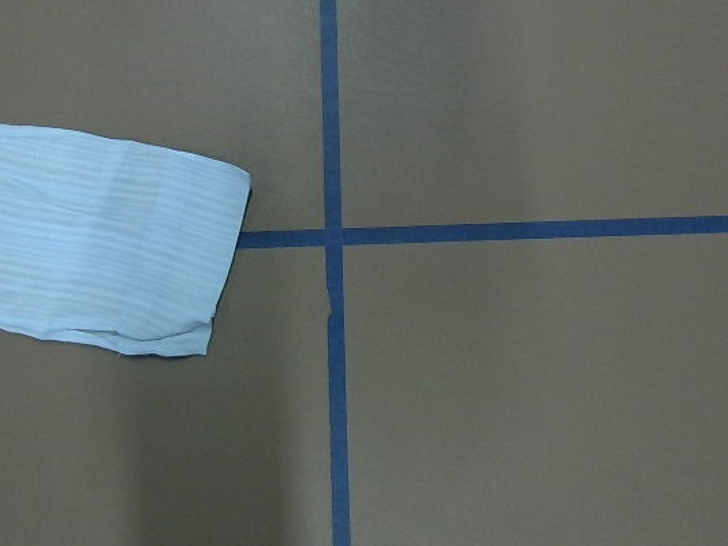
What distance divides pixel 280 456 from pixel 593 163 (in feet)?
0.80

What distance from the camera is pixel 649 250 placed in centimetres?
36.4

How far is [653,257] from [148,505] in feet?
1.04

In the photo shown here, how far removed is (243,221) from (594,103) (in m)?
0.22

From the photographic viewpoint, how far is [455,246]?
1.193ft

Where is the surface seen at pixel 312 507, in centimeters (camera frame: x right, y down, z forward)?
(-2.9, 13.0, 35.3)

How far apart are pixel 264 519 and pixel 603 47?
13.18 inches

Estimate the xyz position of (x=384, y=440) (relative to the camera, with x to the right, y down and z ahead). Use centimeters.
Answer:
(1.1, 9.3, 35.6)

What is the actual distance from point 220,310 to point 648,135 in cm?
26.8

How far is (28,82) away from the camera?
0.37m

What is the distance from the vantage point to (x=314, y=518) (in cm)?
35.2

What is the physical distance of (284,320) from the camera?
0.36 m

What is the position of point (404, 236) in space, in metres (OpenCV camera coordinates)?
(0.024, -0.021, 0.364)

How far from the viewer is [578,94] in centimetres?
37.1

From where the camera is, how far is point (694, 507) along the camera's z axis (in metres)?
0.35

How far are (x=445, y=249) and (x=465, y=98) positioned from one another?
0.294 ft

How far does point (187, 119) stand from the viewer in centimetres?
36.8

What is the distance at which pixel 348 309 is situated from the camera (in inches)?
14.21
